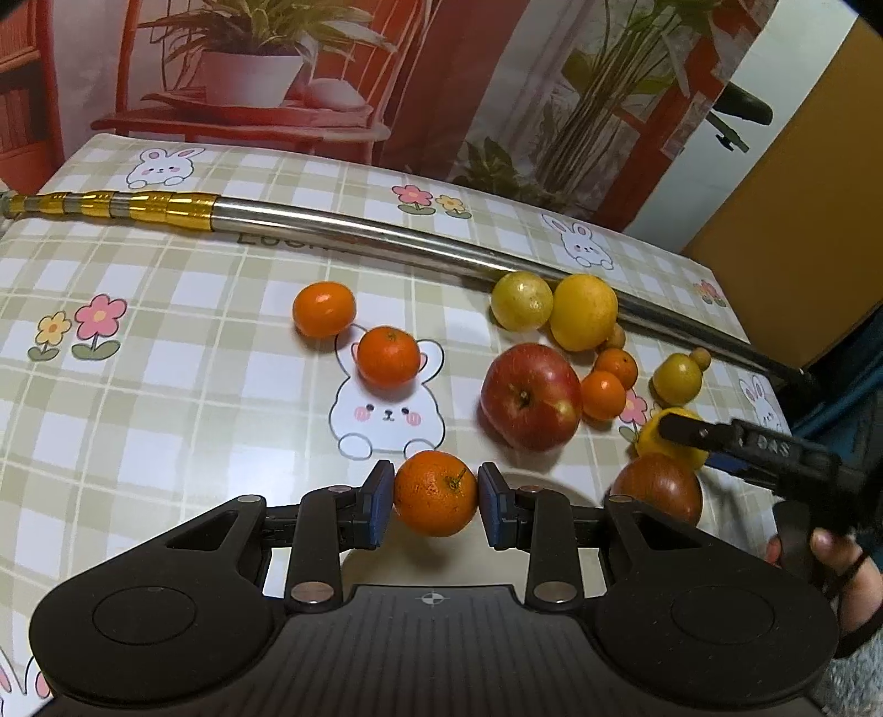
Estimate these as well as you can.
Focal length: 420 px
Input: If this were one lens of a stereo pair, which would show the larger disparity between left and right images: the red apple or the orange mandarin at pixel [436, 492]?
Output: The orange mandarin
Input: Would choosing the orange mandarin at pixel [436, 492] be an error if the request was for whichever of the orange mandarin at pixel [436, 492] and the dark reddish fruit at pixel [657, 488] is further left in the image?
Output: No
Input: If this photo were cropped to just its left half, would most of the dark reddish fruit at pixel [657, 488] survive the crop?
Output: No
